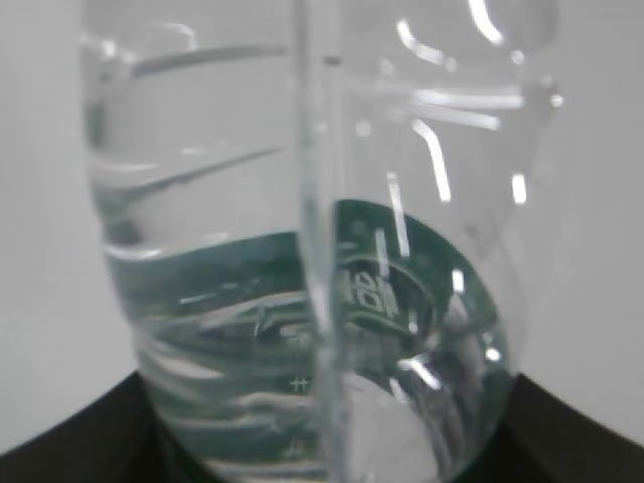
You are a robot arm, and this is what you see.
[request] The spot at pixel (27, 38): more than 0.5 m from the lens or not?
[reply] No
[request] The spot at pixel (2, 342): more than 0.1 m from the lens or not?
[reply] Yes
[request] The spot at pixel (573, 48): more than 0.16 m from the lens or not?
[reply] Yes
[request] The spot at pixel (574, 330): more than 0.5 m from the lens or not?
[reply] No
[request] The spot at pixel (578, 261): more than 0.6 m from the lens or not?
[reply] No
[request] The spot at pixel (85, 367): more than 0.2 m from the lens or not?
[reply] Yes
